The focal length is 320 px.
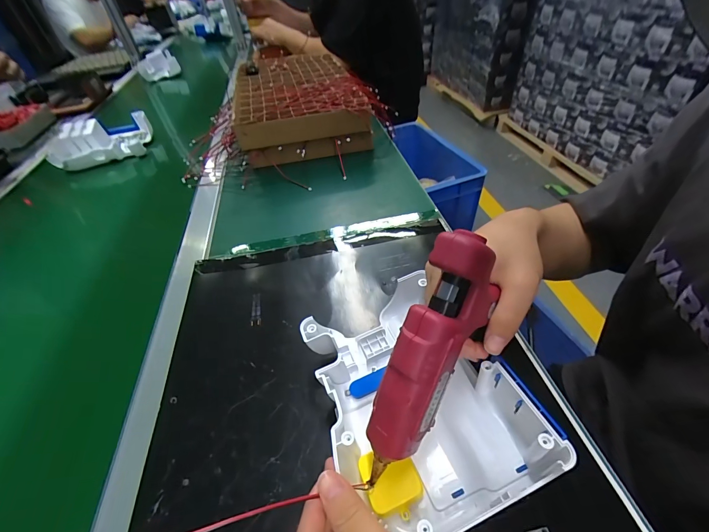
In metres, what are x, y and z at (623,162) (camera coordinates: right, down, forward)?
(1.210, -0.466, 1.430)

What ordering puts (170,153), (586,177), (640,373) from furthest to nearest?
(586,177) → (170,153) → (640,373)

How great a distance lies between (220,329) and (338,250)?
17.9cm

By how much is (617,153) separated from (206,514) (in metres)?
1.910

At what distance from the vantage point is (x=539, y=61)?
1.779 meters

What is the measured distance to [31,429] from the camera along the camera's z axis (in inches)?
33.31

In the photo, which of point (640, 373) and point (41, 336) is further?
point (41, 336)

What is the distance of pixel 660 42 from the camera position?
3.969 feet

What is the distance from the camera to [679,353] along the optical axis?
24.4cm

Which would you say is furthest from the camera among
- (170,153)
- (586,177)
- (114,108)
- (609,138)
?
(586,177)

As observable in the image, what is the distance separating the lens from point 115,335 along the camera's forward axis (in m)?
0.986

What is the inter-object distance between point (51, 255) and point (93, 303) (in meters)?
0.172

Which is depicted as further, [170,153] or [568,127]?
[568,127]

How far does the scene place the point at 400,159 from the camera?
618 millimetres

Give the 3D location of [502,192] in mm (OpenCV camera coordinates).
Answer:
(884, -436, 1900)

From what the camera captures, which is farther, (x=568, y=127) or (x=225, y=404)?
(x=568, y=127)

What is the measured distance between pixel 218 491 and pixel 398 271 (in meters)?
0.282

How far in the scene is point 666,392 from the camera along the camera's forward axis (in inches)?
9.85

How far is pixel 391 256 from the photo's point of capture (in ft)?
1.396

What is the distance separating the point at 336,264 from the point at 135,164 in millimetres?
608

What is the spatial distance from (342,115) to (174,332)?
44.2 centimetres

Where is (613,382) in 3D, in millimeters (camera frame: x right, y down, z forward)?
(259, 116, 318)

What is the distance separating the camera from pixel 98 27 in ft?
6.286
